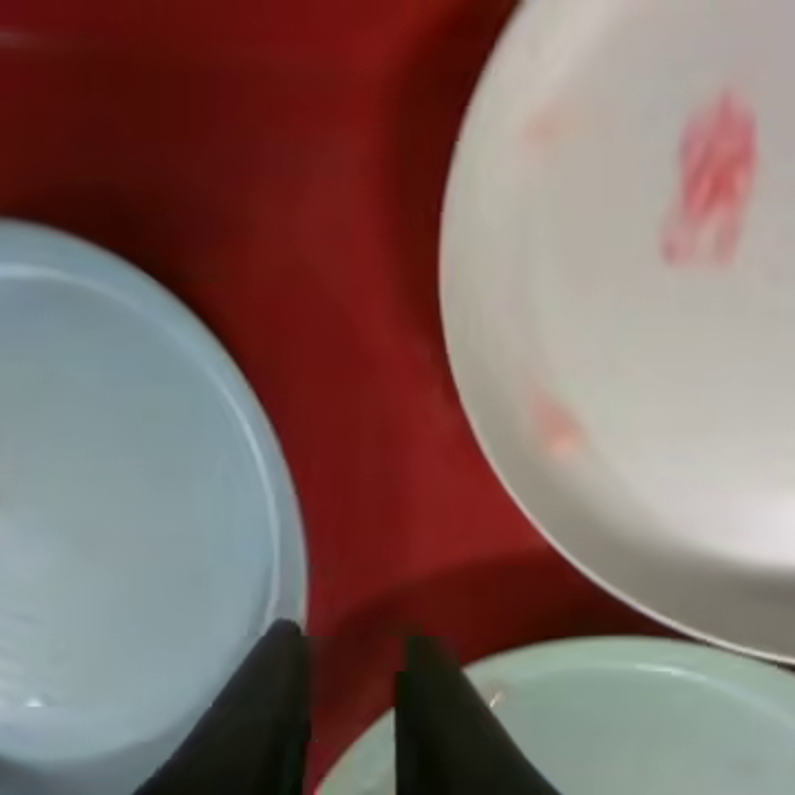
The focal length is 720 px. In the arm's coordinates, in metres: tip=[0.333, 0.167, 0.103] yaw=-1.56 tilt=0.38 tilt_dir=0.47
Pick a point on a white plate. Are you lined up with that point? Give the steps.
White plate: at (12, 542)
Where the gripper would land: (414, 485)
Error right in the image ≈ -0.125 m
Error up in the image ≈ -0.024 m
Image right, in the arm's axes = (cos(yaw), sin(yaw)) = (cos(-1.56), sin(-1.56)) = (0.011, -1.000)
Image up, in the arm's axes = (-sin(yaw), cos(yaw)) = (1.000, 0.011)
Move = error right × image right + error up × image up = -0.125 × (0.011, -1.000) + (-0.024) × (1.000, 0.011) = (-0.025, 0.125) m
New position = tip + move = (0.333, 0.167) + (-0.025, 0.125) = (0.308, 0.292) m
Distance to move = √((-0.025)² + 0.125²) = 0.127 m
Lined up (within 0.02 m)? 0.127 ≥ 0.02, so no
